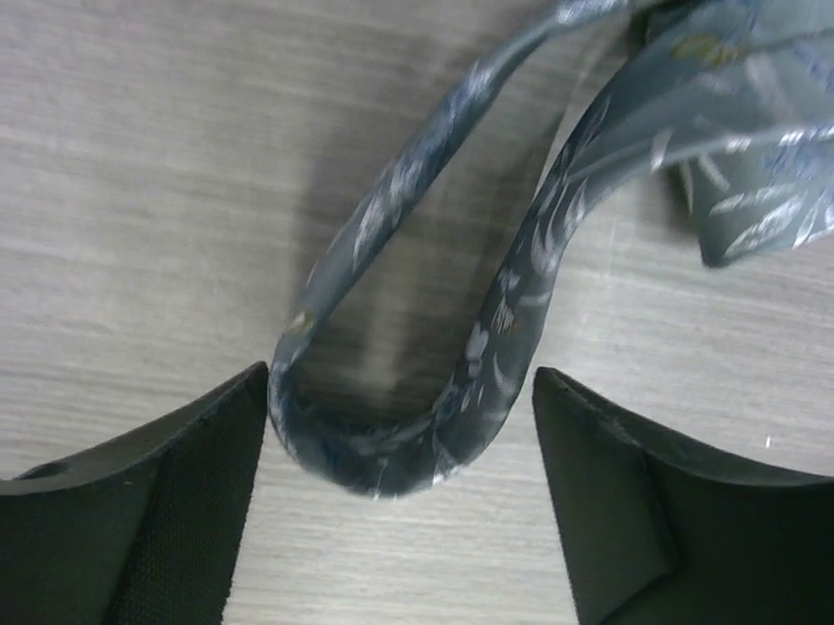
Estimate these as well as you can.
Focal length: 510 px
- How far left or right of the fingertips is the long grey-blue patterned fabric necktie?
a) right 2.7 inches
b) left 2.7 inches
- a
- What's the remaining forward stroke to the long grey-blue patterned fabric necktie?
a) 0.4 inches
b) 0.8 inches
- b
